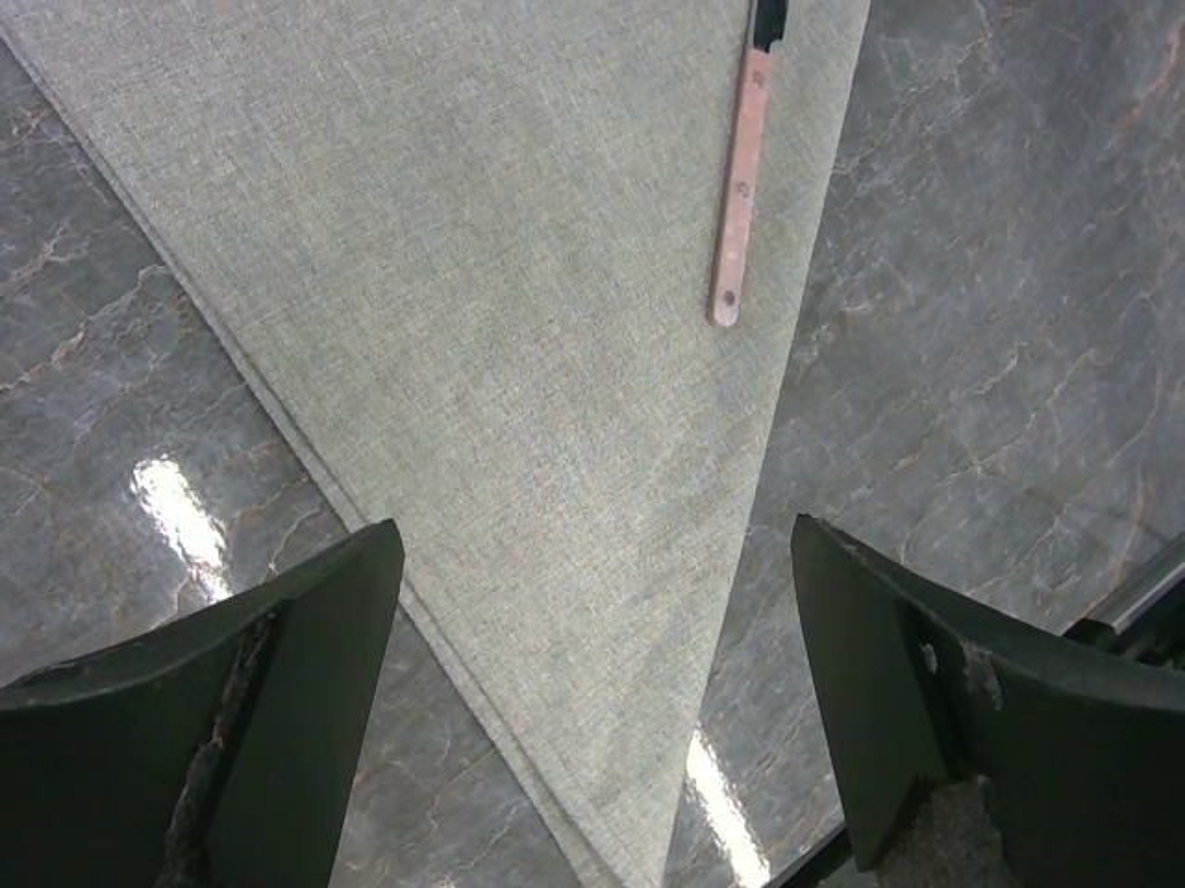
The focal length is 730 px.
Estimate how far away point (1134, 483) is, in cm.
45.8
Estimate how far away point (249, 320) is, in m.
0.24
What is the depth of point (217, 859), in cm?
7.9
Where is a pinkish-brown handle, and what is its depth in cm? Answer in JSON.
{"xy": [754, 69], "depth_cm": 30.5}
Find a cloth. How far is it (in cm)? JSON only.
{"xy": [434, 213], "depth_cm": 26.4}
